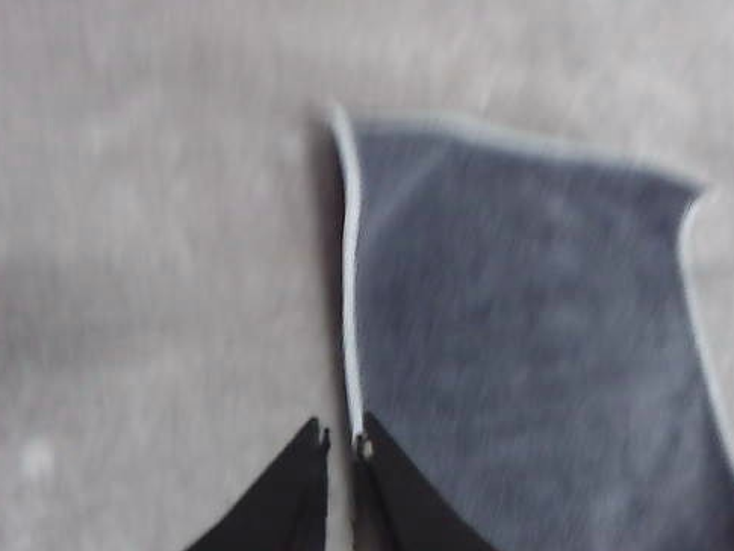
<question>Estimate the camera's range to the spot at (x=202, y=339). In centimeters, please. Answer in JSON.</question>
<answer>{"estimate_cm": 23.4}</answer>
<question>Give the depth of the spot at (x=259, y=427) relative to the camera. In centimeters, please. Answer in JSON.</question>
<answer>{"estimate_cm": 23.8}</answer>
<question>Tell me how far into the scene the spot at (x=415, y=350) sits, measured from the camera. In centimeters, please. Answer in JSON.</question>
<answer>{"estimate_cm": 28.6}</answer>
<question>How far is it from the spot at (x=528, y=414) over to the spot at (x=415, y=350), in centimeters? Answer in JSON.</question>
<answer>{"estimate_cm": 6.8}</answer>
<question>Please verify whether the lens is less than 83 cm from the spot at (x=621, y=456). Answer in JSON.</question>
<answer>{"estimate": true}</answer>
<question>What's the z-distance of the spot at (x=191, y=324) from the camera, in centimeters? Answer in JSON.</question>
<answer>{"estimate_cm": 23.3}</answer>
